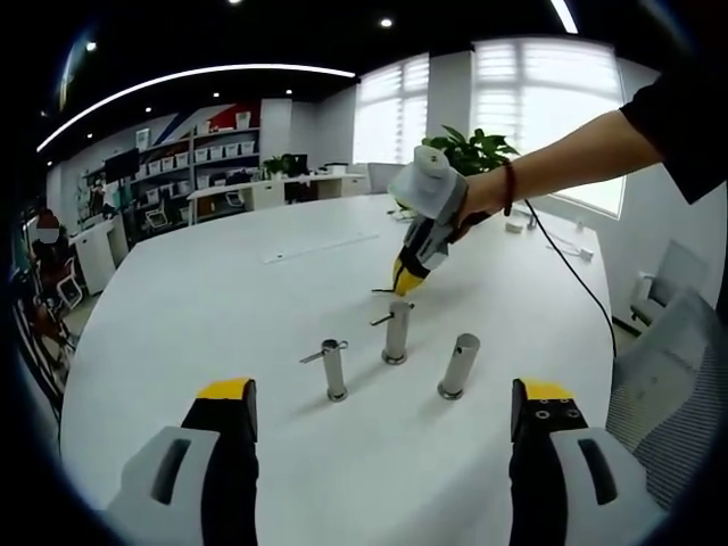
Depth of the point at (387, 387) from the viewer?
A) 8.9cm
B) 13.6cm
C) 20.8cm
C

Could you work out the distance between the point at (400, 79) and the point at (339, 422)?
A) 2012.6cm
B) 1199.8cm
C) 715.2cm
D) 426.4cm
D

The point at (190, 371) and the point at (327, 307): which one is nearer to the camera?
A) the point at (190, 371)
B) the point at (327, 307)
A

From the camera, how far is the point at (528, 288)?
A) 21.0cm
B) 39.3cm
B

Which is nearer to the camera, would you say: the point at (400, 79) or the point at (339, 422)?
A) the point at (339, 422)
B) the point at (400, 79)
A

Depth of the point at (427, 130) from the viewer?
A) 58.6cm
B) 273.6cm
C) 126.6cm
B

